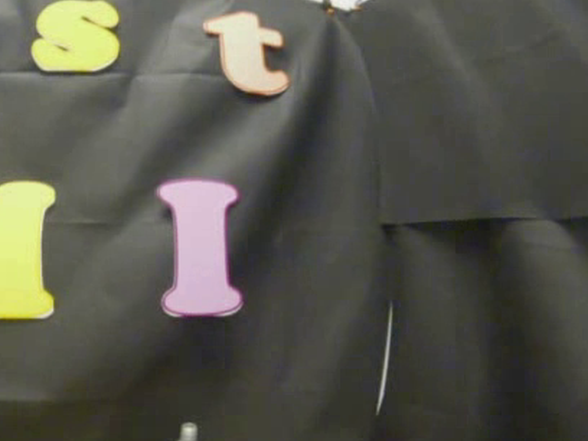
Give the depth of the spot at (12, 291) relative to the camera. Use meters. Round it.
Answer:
0.74 m.
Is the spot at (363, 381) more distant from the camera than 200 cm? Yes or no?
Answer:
No.
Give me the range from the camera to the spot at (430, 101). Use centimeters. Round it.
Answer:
122 cm.
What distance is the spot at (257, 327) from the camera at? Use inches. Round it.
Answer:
40 in.
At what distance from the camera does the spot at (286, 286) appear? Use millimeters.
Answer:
1088 mm.
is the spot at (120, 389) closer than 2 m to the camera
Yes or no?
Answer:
Yes.
